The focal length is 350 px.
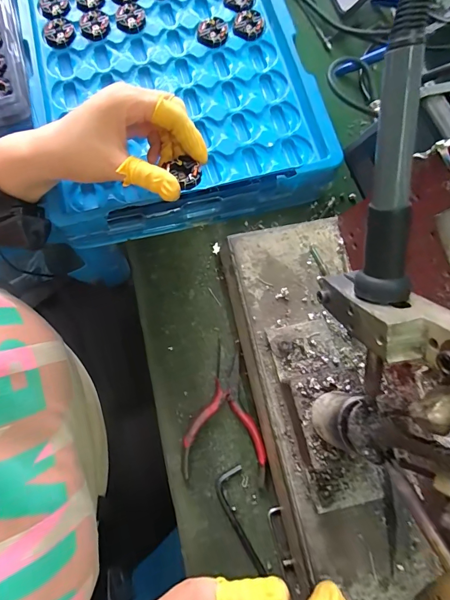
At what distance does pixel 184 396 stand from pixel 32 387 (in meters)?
0.136

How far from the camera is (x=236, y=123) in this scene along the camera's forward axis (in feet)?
1.115

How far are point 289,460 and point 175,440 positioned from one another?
98 mm

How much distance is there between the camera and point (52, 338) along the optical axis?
0.288 metres

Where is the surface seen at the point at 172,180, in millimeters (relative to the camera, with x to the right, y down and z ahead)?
(-40, -87, 239)

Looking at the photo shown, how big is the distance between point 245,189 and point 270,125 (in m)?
0.073

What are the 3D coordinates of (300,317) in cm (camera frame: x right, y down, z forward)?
(5.7, 1.2, 31.0)

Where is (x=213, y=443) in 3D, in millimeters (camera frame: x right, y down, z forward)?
(-17, 125, 330)

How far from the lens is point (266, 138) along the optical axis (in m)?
0.337

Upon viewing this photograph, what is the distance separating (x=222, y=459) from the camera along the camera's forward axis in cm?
32.9

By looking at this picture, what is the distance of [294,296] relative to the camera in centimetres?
31.3

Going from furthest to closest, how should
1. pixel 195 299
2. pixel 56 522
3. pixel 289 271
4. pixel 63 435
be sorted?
pixel 195 299 > pixel 289 271 > pixel 63 435 > pixel 56 522

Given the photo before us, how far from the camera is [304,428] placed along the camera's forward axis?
0.874ft

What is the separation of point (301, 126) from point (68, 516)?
15.23 inches

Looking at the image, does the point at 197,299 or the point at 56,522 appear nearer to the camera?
the point at 56,522

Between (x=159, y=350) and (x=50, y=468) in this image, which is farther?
(x=159, y=350)

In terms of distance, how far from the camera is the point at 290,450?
29.2 cm

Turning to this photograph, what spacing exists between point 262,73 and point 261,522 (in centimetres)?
42.3

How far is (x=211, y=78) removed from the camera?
0.340 meters

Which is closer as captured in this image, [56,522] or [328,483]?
[56,522]

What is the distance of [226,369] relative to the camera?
0.335 meters

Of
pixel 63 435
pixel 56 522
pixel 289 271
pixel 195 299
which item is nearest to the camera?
pixel 56 522

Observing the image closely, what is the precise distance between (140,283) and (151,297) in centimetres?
1.9
